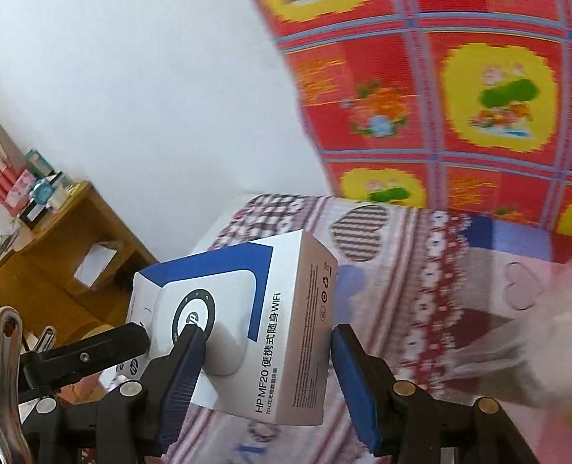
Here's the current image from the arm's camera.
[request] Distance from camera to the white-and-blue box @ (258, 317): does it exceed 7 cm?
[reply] yes
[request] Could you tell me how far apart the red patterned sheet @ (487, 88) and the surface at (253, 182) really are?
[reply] ~37.8 cm
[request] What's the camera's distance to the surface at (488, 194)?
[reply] ~28.4 cm
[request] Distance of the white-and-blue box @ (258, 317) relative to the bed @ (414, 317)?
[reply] ~20.9 cm
